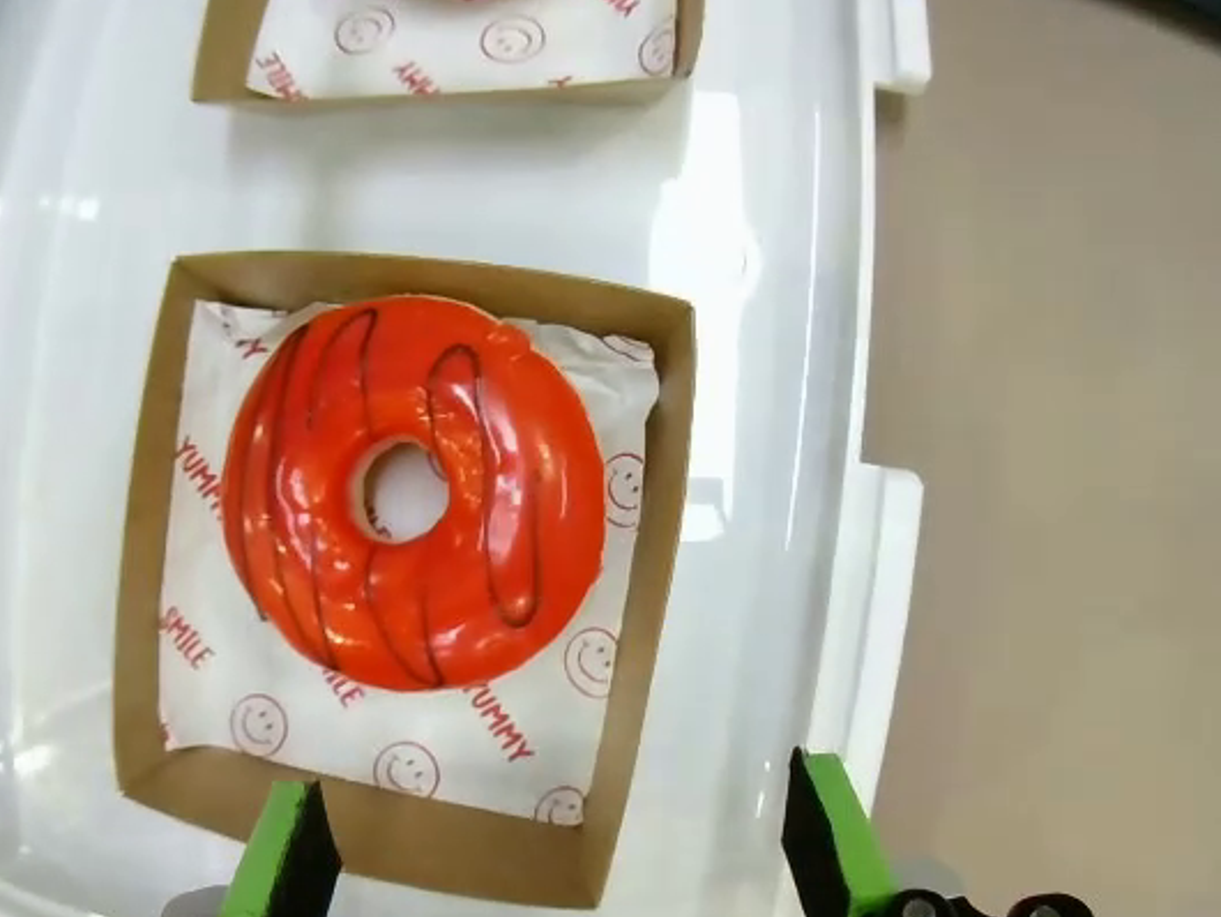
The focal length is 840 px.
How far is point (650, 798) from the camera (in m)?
0.210
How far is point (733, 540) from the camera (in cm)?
20.4
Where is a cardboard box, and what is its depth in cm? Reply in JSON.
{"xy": [443, 846], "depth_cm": 20.5}
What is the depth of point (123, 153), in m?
0.231
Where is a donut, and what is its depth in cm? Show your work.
Position in the image: (443, 609)
Edges: (412, 296), (412, 690)
Size in the image = 690 − 296 = 394 px
Physical size ≈ 9.0 cm
Distance = focal length × physical size / size in the image = 840 × 9.0 / 394 = 19.2 cm
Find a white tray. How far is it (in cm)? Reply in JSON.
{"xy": [719, 194], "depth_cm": 20.0}
